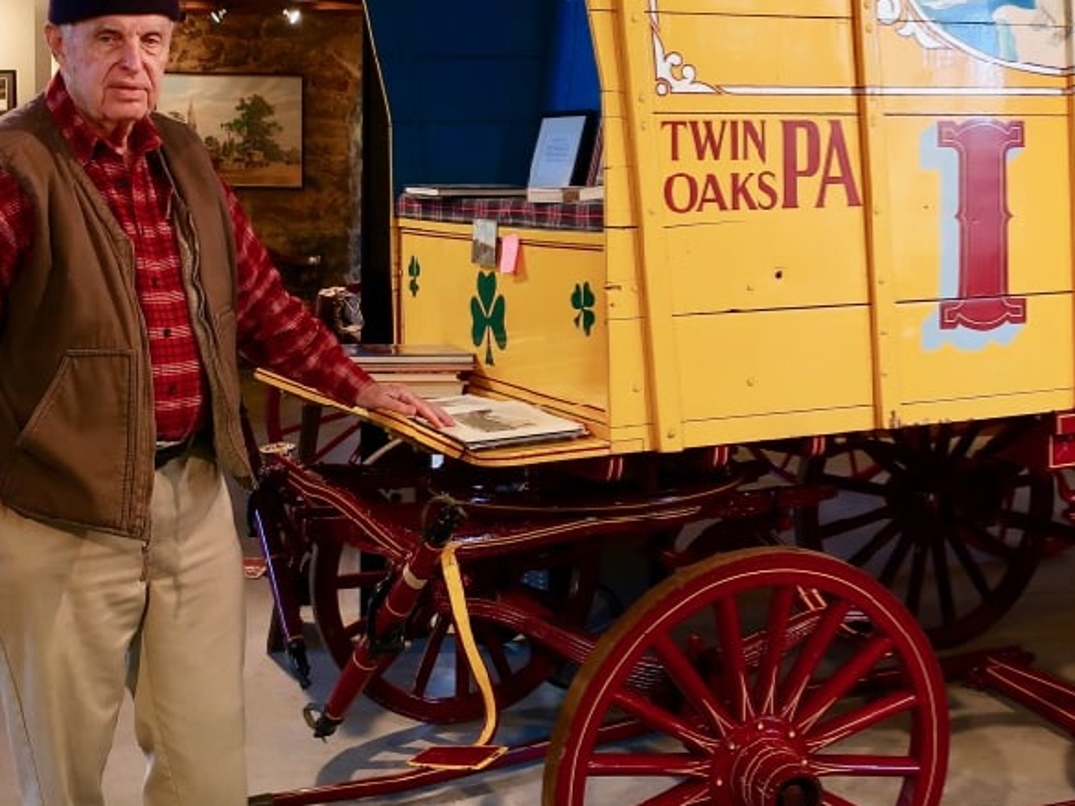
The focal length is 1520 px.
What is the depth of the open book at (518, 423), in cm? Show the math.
Opposite edges: (448, 419), (586, 433)
Physical size ≈ 27.2 cm
Size in the image = sqrt((586 - 448)^2 + (433 - 419)^2) = 139 px
Depth = focal length * physical size / size in the image = 1520 * 27.2 / 139 = 297.4 cm
